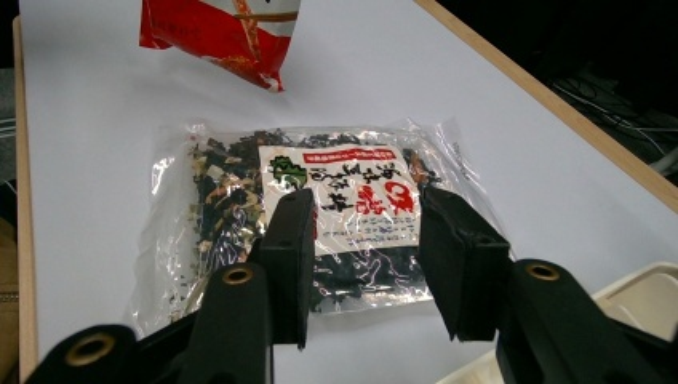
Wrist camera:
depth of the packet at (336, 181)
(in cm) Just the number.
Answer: 26.8
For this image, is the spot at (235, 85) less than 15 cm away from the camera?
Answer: Nope.
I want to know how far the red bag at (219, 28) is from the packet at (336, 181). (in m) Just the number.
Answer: 0.159
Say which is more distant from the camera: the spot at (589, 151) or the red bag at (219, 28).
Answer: spot at (589, 151)
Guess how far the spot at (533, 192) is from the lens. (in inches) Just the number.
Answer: 12.7
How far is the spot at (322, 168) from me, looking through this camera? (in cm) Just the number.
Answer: 27.5
